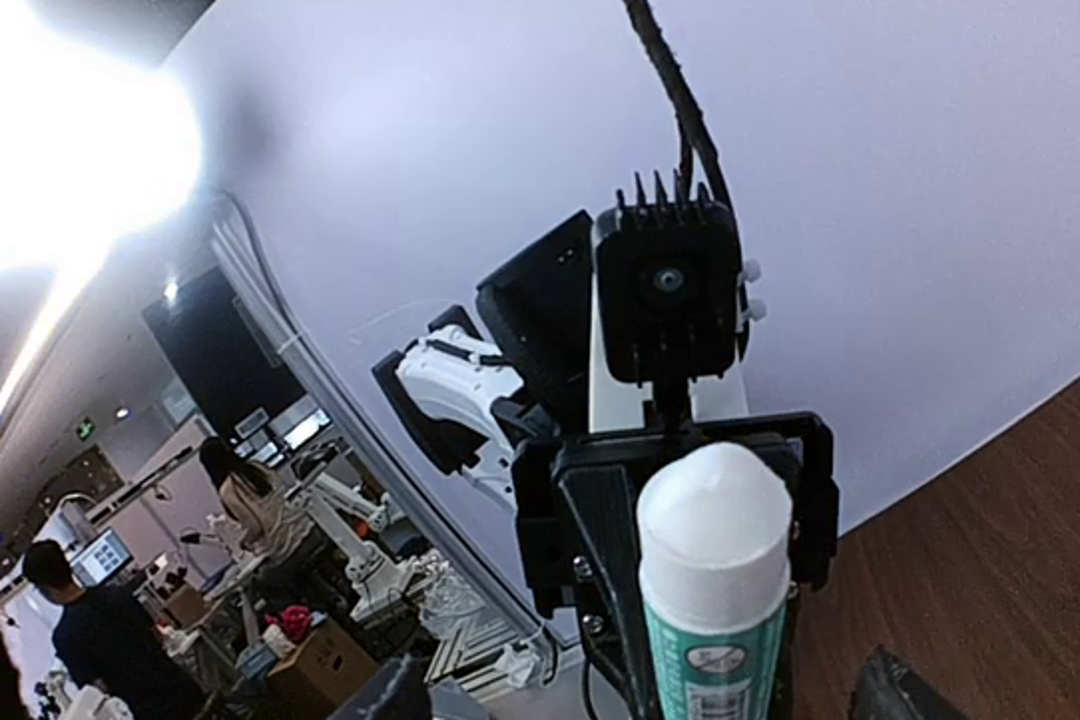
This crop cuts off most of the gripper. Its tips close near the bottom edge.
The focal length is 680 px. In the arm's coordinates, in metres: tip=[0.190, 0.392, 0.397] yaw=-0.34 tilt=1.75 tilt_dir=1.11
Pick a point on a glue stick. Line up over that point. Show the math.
Glue stick: at (718, 611)
Spot straight below the gripper: below the image
Gap right in the image ≈ 0.018 m
Gap up in the image ≈ -0.001 m
Image right, in the arm's axes = (cos(yaw), sin(yaw)) = (cos(-0.34), sin(-0.34)) = (0.943, -0.333)
Image up, in the arm's axes = (-sin(yaw), cos(yaw)) = (0.333, 0.943)
Move = gap right × image right + gap up × image up = 0.018 × (0.943, -0.333) + (-0.001) × (0.333, 0.943) = (0.017, -0.007) m
New position = tip + move = (0.190, 0.392) + (0.017, -0.007) = (0.207, 0.385) m
Distance to move = √(0.017² + (-0.007)²) = 0.018 m
Lined up before moving (within 0.02 m)? 0.018 < 0.02, so yes
